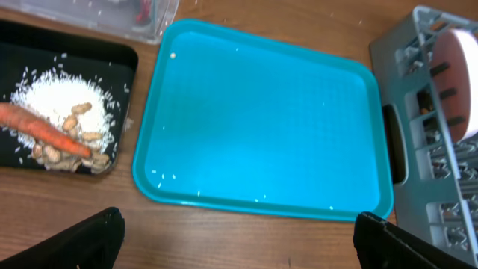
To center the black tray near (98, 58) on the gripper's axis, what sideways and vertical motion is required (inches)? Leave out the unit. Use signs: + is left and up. [8.2, 0.7]
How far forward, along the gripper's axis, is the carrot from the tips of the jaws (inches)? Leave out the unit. 7.3
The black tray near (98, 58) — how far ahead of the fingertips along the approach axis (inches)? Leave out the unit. 11.7
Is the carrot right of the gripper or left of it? left
